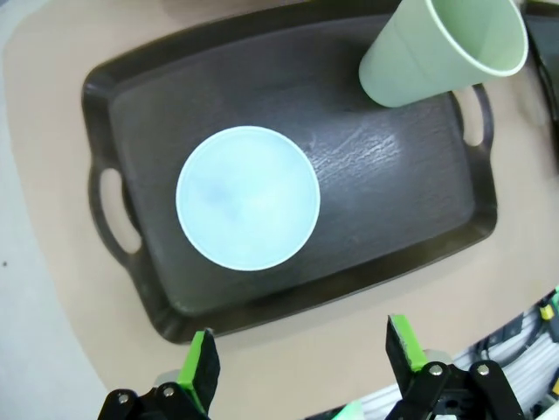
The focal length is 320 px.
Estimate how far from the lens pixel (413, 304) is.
36.2 cm

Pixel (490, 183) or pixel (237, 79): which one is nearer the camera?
pixel (237, 79)

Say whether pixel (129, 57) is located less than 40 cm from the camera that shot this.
yep

